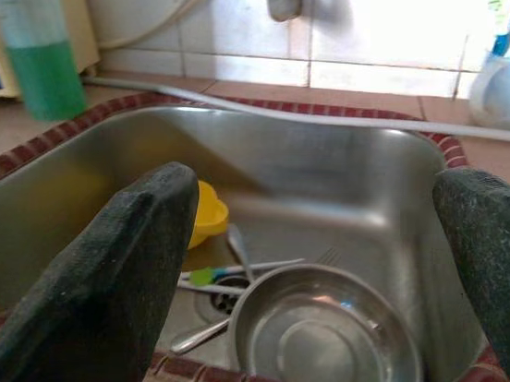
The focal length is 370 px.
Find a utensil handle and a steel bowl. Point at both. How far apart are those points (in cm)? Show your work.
Utensil handle: at (188, 340), depth ≈ 35.5 cm
Steel bowl: at (309, 322), depth ≈ 35.4 cm
Offset across the image ≈ 11.7 cm
Depth offset = 35.5 − 35.4 = 0.1 cm
Total distance = √(offset across the image² + depth offset²) = √(11.7² + 0.1²) = 11.7 cm
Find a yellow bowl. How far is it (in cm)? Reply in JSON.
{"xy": [212, 210], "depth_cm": 44.9}
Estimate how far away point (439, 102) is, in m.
0.466
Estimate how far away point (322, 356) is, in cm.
32.9
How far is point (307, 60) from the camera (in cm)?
50.4
